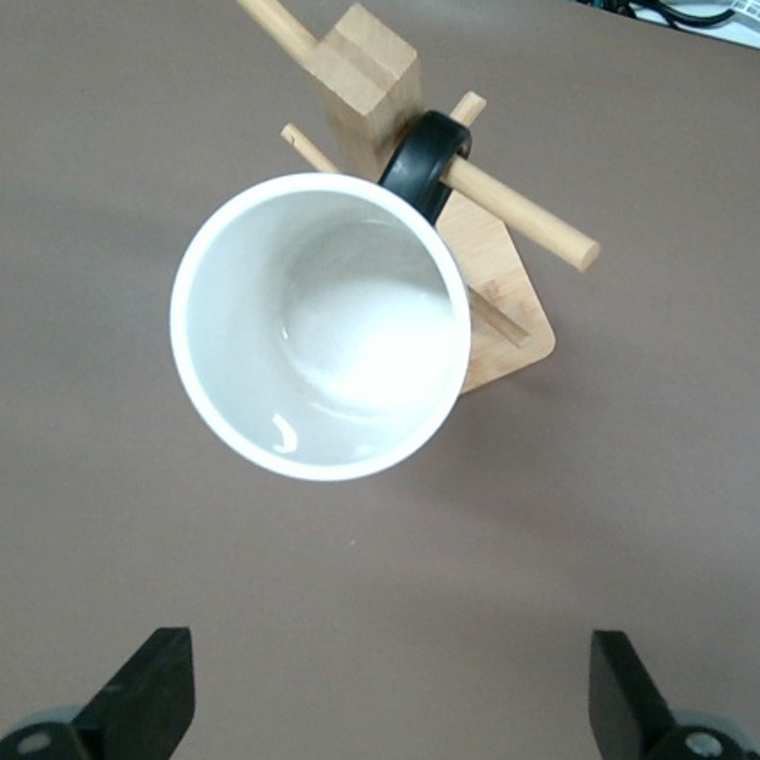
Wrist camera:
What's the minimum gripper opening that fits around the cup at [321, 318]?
Best guess: 9.6 centimeters.
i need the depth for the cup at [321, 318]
28.3 centimeters.
